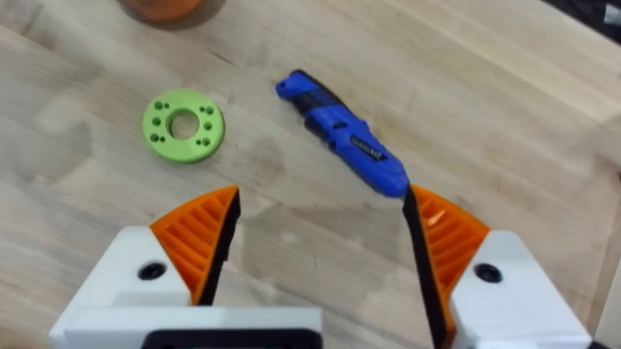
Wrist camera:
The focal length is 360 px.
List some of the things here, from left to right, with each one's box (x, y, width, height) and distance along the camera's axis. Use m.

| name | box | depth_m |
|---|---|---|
| green plastic disc | [143, 89, 82, 73] | 0.409 |
| blue utility knife | [276, 70, 133, 128] | 0.421 |

